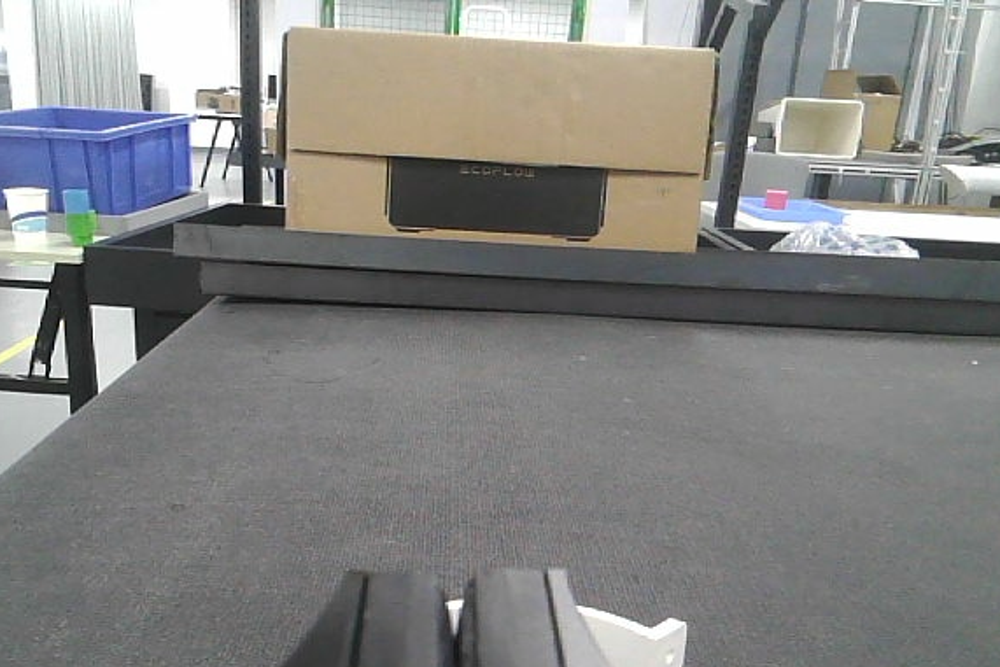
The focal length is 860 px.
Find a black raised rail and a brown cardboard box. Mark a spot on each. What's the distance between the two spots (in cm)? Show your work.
Black raised rail: pixel (599, 282), depth ≈ 94.9 cm
Brown cardboard box: pixel (496, 142), depth ≈ 92.6 cm
Offset in the image plane ≈ 18.7 cm
Depth offset = 94.9 - 92.6 = 2.3 cm
Distance = √(offset in the image plane² + depth offset²) = √(18.7² + 2.3²) = 18.8 cm
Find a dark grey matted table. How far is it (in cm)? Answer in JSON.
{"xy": [687, 456], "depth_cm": 60.1}
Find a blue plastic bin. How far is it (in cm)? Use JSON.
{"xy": [63, 156], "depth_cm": 141.1}
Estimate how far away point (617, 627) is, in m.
0.371
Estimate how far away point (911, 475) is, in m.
0.585
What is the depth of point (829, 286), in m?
0.945
